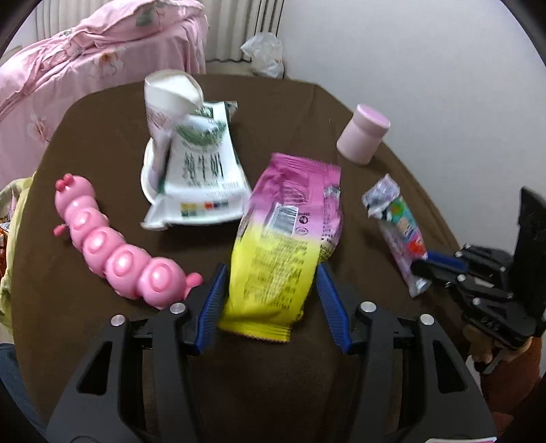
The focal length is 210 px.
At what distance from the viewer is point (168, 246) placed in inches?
5.29

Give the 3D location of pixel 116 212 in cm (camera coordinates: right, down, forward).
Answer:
(-12.3, -0.4, 13.6)

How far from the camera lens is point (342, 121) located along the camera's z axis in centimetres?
32.6

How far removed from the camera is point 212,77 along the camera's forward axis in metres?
0.319

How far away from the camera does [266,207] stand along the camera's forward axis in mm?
127

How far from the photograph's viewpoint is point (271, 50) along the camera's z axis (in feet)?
4.385

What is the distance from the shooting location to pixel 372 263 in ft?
0.548

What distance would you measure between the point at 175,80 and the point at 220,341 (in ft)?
0.608

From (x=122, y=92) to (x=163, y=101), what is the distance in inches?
10.92

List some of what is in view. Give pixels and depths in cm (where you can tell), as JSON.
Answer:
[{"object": "wrapper", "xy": [399, 228], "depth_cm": 14.5}, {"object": "jar", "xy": [362, 138], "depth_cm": 22.6}, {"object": "milk pouch", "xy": [201, 184], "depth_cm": 13.7}, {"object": "snack bag", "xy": [283, 245], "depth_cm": 11.4}, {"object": "pink caterpillar", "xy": [116, 249], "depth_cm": 10.1}, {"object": "brown bench", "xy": [102, 116]}]

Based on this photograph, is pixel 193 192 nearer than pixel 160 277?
No

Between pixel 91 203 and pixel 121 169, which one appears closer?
pixel 91 203

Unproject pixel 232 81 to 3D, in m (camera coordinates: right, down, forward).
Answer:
(-0.071, -0.254, 0.325)

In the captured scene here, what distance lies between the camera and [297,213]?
12.8cm

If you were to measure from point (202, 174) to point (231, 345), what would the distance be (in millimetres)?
116

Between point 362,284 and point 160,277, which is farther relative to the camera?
point 362,284

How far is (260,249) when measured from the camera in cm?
11.2

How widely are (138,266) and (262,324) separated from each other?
0.079 metres
